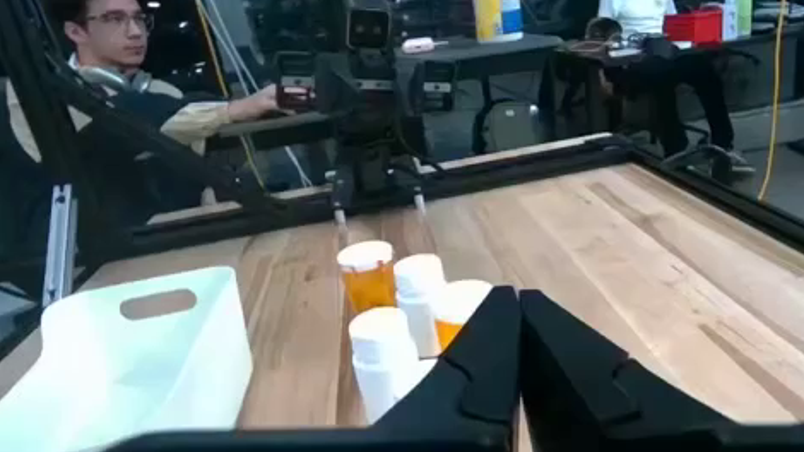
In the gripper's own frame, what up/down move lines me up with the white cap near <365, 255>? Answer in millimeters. down by 137
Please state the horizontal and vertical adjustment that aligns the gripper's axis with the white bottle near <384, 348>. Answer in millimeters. left by 63 and down by 136
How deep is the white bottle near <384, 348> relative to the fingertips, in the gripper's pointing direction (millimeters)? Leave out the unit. 187
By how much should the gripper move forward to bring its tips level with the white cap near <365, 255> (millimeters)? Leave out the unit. 320
